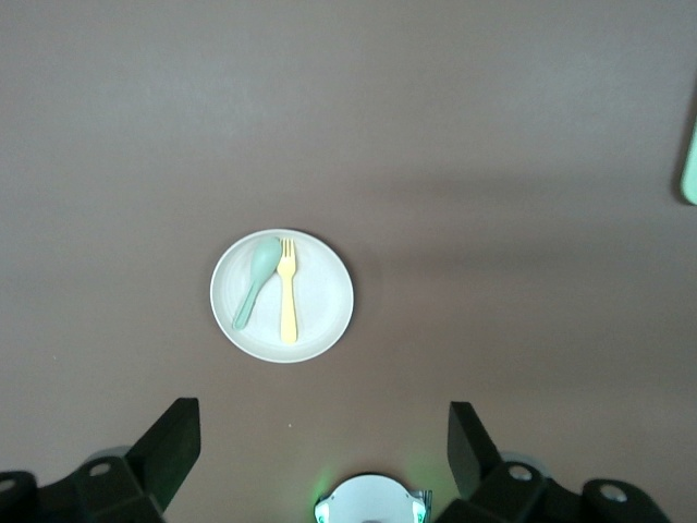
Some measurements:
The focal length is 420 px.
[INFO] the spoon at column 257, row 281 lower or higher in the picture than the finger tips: higher
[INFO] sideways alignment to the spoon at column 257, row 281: 122 mm left
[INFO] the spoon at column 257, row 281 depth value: 590 mm
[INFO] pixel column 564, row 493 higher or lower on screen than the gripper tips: lower
